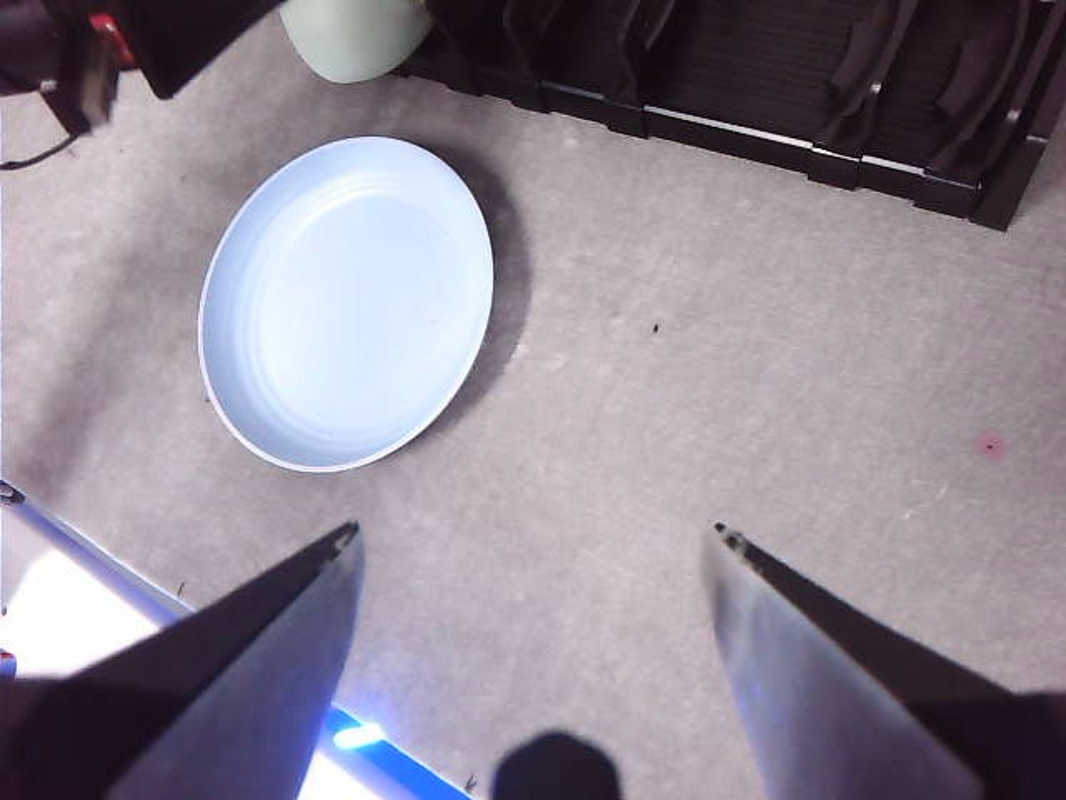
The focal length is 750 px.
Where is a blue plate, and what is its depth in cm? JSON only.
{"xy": [347, 300], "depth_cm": 46.2}
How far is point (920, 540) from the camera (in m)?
0.331
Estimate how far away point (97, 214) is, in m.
0.557
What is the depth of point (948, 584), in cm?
32.5
